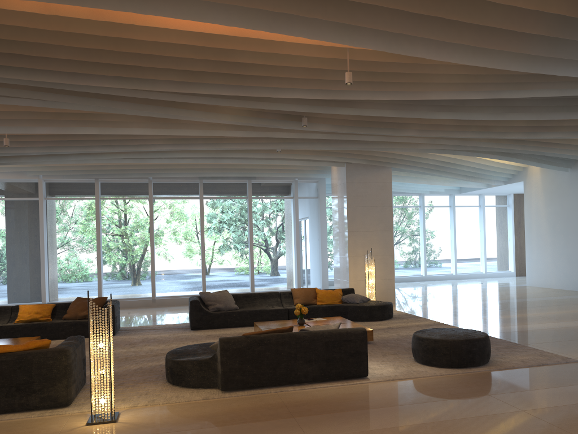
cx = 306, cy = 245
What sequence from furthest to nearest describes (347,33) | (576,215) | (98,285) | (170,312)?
(576,215)
(98,285)
(170,312)
(347,33)

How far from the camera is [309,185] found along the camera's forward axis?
15156 mm

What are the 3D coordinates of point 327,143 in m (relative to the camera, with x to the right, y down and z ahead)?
(0.43, -2.05, 10.00)

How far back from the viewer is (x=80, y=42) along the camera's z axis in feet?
17.7

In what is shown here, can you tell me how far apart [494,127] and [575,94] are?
8.22 ft

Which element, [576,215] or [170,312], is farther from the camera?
[576,215]

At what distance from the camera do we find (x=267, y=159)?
11729mm

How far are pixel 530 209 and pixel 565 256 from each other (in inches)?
82.9

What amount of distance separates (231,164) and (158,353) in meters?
7.01

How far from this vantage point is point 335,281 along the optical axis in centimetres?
1372

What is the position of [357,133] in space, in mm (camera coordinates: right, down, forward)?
(957, -2096, 9353)

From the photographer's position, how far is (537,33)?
5.19 metres

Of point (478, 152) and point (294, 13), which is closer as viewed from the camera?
point (294, 13)

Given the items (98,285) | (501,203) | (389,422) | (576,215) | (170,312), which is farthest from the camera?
(501,203)

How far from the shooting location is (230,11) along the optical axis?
4427 mm

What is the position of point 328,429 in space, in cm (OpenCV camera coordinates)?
(18, 154, 419)

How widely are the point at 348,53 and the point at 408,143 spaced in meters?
4.53

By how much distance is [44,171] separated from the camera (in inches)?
513

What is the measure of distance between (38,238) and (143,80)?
355 inches

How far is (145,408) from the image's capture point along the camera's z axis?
4886 millimetres

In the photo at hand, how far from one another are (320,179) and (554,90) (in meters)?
8.65

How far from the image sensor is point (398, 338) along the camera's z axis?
8.07 m

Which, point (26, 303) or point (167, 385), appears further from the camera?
point (26, 303)
